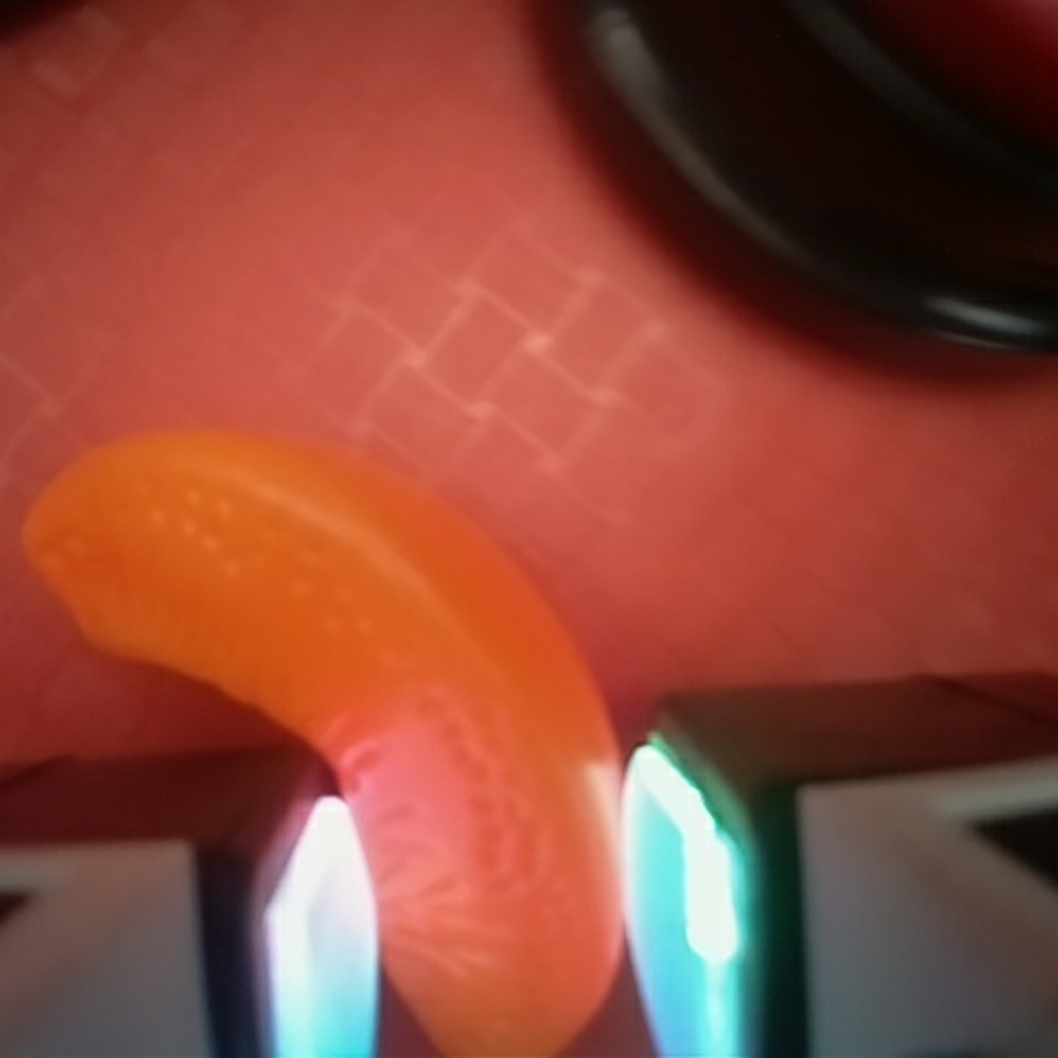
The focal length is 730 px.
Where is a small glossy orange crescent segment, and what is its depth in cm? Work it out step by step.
Position in the image: (375, 730)
Edge pixels: (158, 434), (616, 968)
Span in the image = sqrt((616 - 158)**2 + (968 - 434)**2) = 704 px
True span ~ 6.7 cm
Distance = focal length * true span / span in the image = 730 * 6.7 / 704 = 6.9 cm
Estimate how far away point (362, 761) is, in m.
0.067
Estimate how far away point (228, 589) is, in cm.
6.6
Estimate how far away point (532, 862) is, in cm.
6.6
